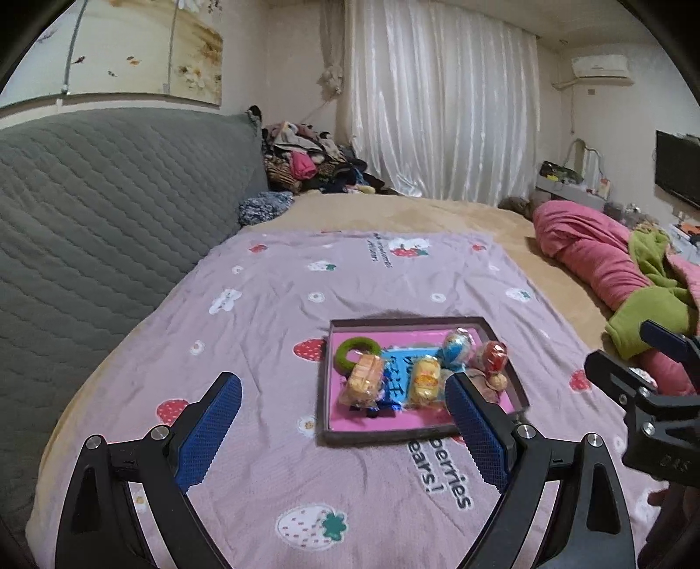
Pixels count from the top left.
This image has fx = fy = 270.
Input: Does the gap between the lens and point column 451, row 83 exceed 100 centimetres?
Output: Yes.
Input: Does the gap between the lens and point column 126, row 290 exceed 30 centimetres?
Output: Yes.
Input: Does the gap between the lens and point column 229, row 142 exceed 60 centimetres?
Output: Yes.
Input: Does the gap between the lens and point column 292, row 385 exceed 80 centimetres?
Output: No.
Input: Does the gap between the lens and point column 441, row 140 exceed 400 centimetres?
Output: No.
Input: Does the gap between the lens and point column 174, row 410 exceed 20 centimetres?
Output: Yes.
